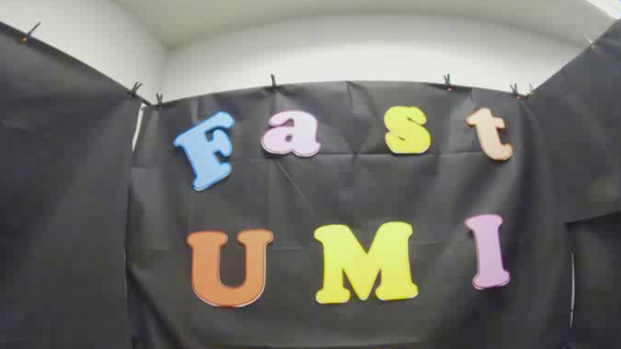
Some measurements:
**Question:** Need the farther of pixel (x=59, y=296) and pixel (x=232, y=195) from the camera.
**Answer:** pixel (x=232, y=195)

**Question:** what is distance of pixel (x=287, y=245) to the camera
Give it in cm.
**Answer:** 92.2

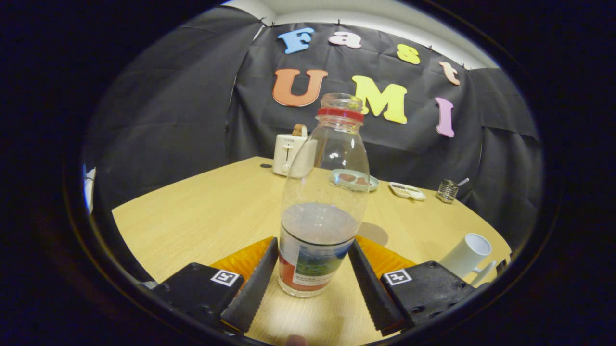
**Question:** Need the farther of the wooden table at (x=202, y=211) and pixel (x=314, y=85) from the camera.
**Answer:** pixel (x=314, y=85)

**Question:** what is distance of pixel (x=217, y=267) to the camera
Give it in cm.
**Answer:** 7.3

